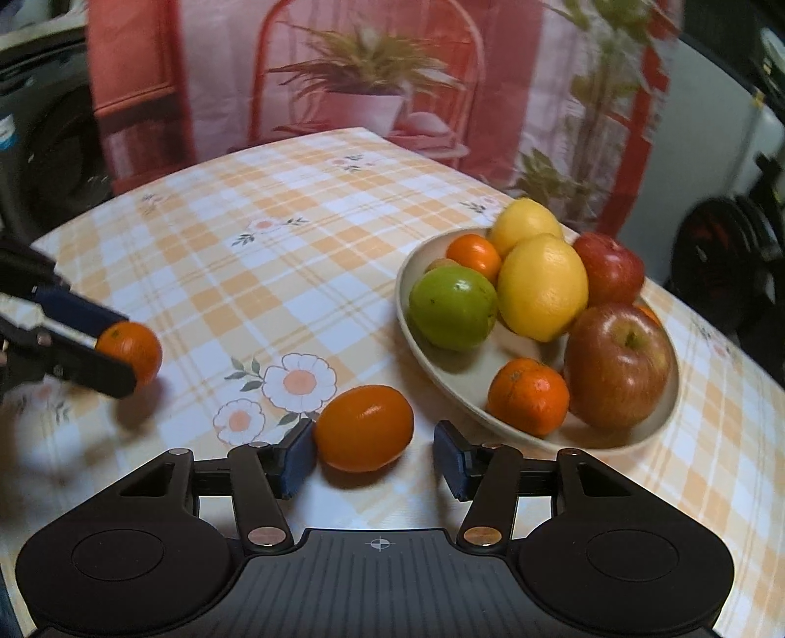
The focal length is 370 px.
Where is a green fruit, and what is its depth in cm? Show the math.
Pixel: (451, 302)
Edges: (423, 275), (486, 338)
Size in the image = sqrt((486 - 423)**2 + (338 - 275)**2) = 89 px
Actual size ~ 4.7 cm
Depth = focal length * actual size / size in the image = 370 * 4.7 / 89 = 19.5 cm
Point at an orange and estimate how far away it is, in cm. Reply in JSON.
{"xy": [527, 393], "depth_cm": 14.6}
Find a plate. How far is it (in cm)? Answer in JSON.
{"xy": [464, 375], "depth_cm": 19.4}
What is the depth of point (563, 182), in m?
0.697
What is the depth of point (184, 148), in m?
0.552
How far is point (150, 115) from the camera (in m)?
0.480
